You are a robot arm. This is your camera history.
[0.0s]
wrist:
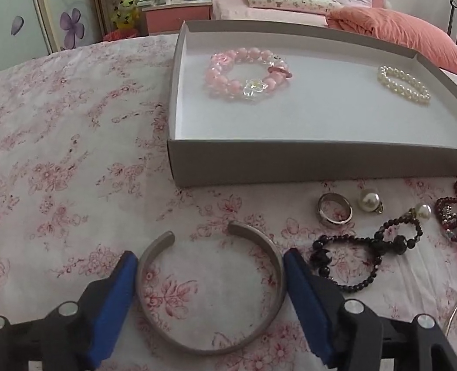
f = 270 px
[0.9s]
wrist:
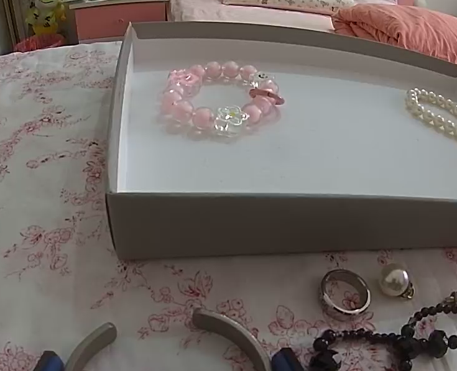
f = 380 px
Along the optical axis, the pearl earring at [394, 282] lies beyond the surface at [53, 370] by 50 mm.
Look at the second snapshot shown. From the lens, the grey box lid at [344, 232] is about 149 mm away.
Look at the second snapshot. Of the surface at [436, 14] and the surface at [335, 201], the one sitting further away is the surface at [436, 14].
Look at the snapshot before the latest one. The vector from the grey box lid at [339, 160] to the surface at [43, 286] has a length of 174 mm.
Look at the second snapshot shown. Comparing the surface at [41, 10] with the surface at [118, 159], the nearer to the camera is the surface at [118, 159].
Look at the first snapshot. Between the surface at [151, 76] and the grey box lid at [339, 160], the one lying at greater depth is the surface at [151, 76].
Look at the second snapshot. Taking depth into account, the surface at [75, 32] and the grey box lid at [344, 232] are 1951 mm apart.
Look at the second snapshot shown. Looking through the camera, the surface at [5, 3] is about 1697 mm away.
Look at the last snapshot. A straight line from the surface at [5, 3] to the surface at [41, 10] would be 292 mm long.
